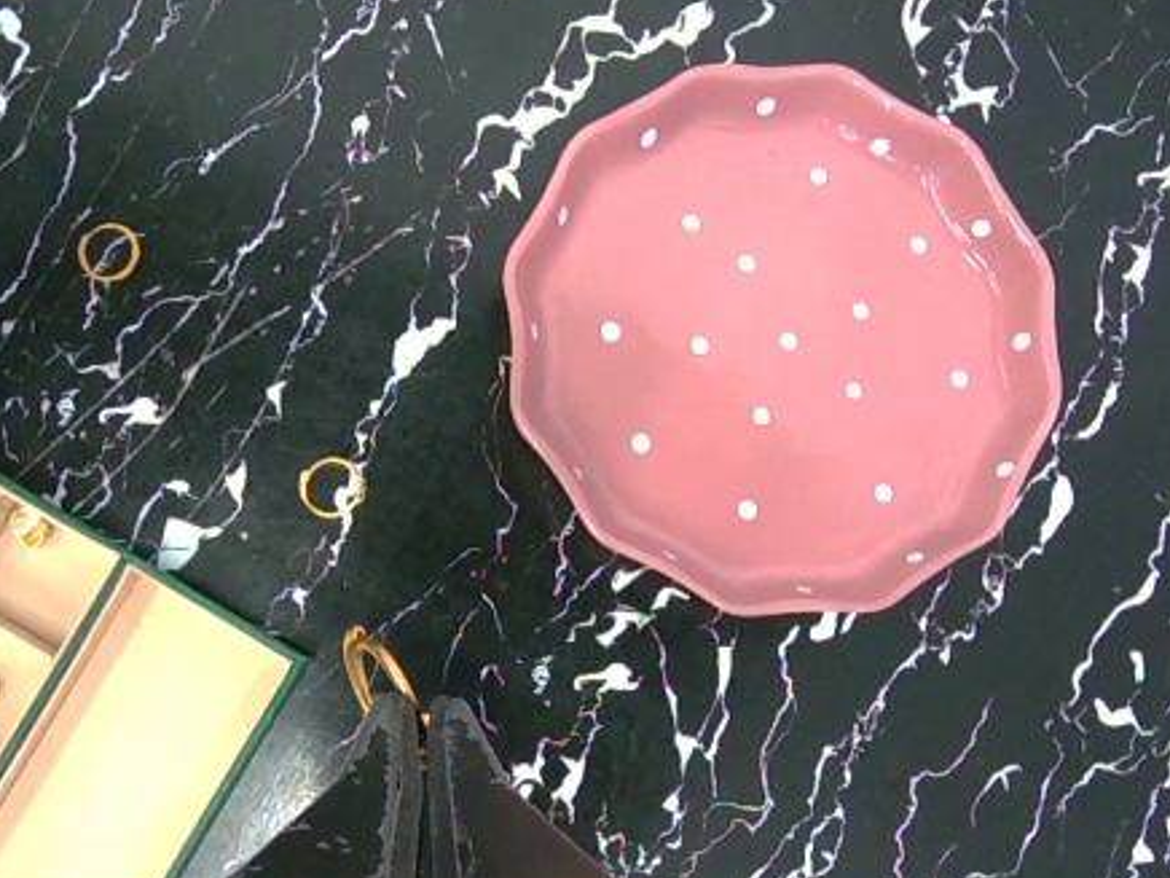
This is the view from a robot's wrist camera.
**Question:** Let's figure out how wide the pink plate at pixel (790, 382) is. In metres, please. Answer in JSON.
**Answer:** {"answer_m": 0.192}

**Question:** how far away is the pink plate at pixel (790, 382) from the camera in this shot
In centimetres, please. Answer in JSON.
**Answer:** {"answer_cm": 37.3}

